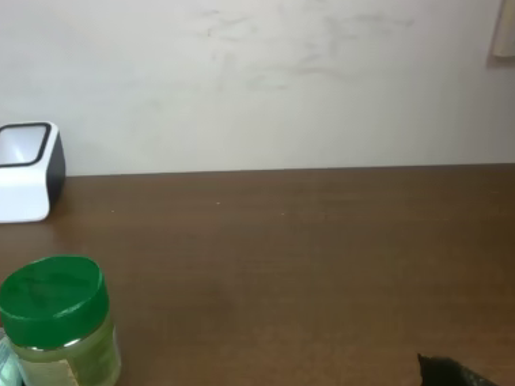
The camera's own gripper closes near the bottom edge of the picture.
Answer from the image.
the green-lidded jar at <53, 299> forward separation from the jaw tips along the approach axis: 14.9 centimetres
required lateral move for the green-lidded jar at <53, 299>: Left
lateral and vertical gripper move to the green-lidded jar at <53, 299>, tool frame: 8.5 centimetres to the left / 8.5 centimetres down
